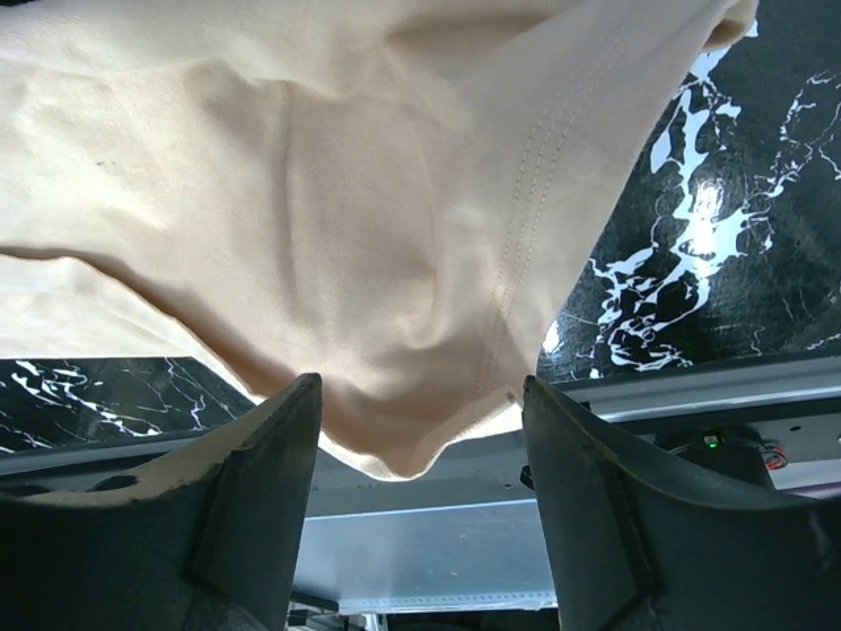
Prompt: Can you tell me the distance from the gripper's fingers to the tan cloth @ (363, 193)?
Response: 6.0 cm

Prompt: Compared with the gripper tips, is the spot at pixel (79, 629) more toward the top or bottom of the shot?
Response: bottom

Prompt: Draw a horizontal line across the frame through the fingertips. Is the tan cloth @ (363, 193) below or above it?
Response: above

